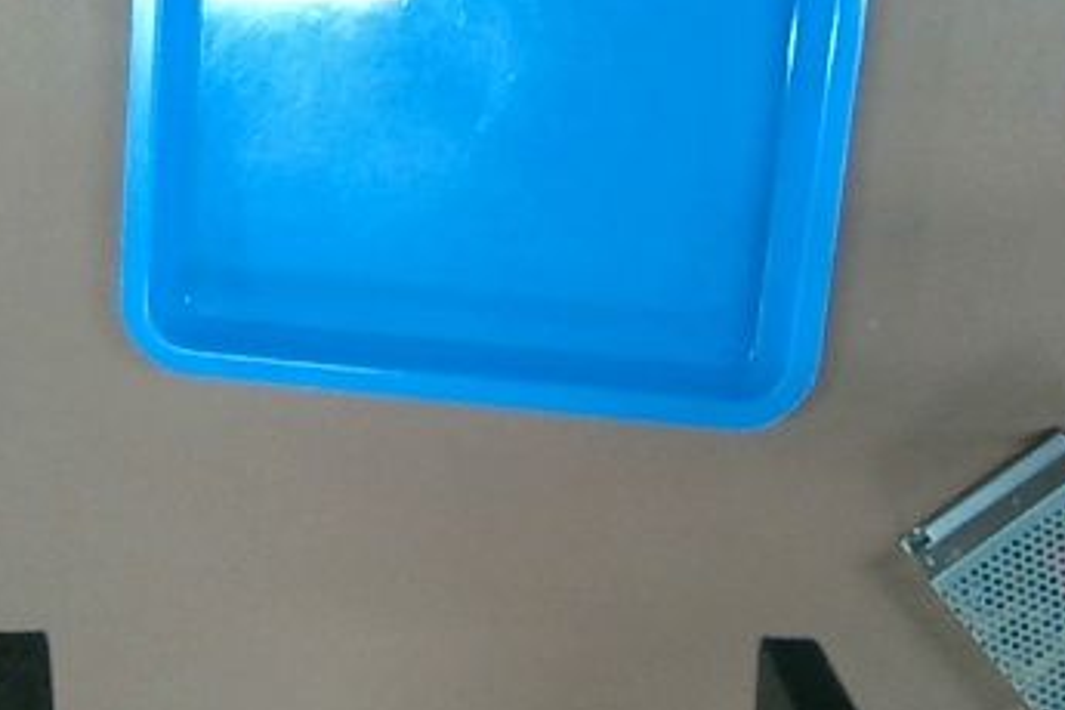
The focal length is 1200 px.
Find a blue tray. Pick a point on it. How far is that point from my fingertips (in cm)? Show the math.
Where the fingertips would meet: at (403, 703), depth ≈ 16.4 cm
Blue tray: at (492, 112), depth ≈ 58.0 cm
Forward = object depth - fingertip depth = 58.0 - 16.4 = 41.6 cm
Right of the fingertips ≈ 1.7 cm
Down from the fingertips ≈ -12.9 cm
Distance = √(forward² + right² + down²) = √(41.6² + 1.7² + (-12.9)²) = 43.6 cm
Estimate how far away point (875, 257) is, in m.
0.584
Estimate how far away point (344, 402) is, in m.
0.609
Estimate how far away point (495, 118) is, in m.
0.581
